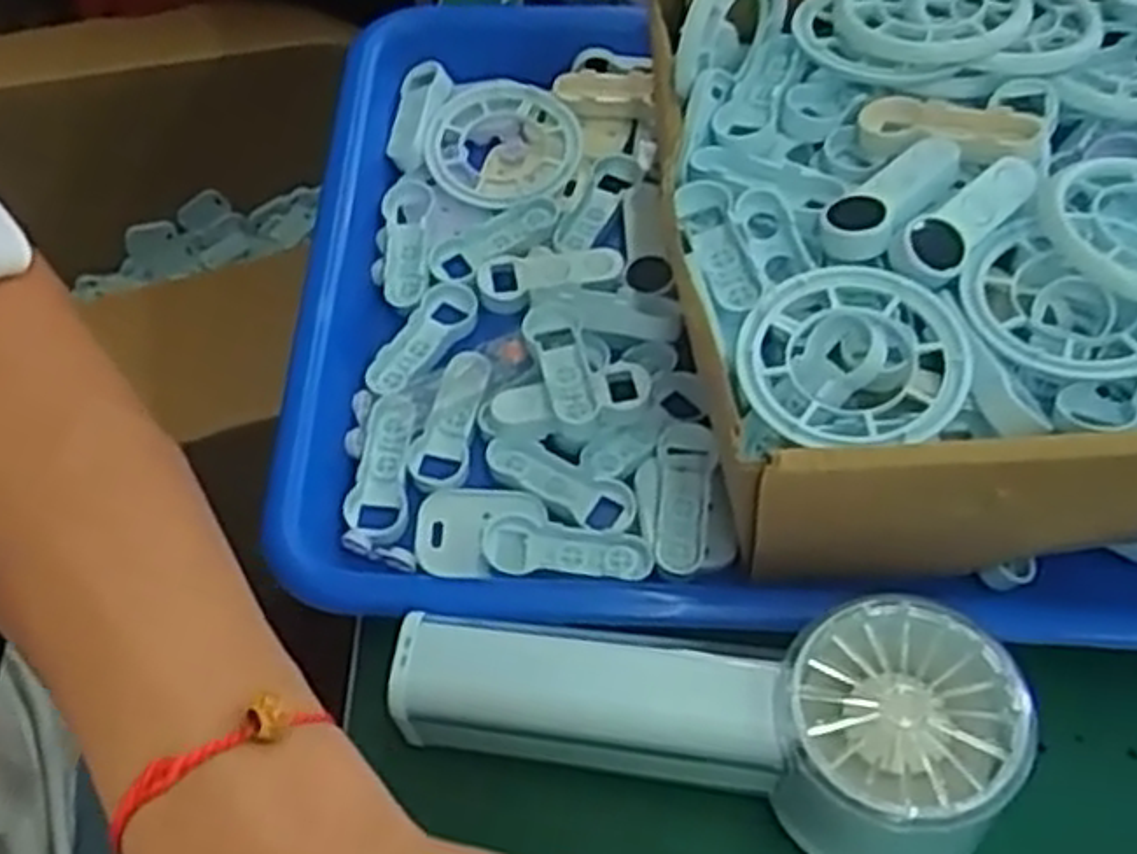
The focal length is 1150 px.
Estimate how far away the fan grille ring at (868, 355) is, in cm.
30.3
